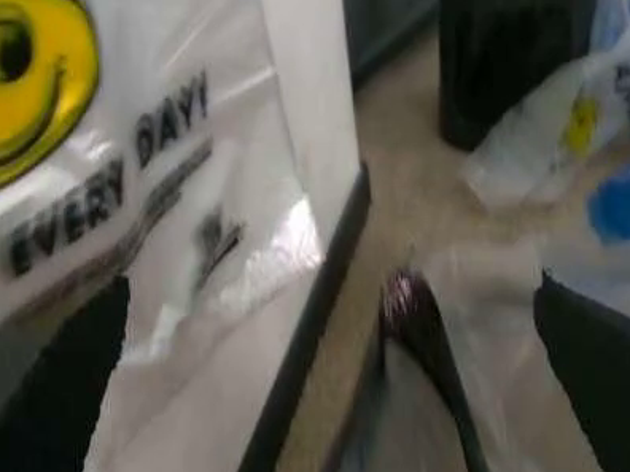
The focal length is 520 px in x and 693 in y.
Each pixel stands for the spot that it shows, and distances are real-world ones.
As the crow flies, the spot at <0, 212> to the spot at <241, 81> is 15.2 cm.
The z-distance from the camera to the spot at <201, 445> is 39.9 cm.
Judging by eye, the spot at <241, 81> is 32.6 cm from the camera.
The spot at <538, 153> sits 74.0 cm from the camera.
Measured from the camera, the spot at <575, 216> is 70.2 cm away.
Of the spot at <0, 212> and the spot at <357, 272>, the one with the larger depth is the spot at <357, 272>.
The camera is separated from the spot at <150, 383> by 30.4 cm.
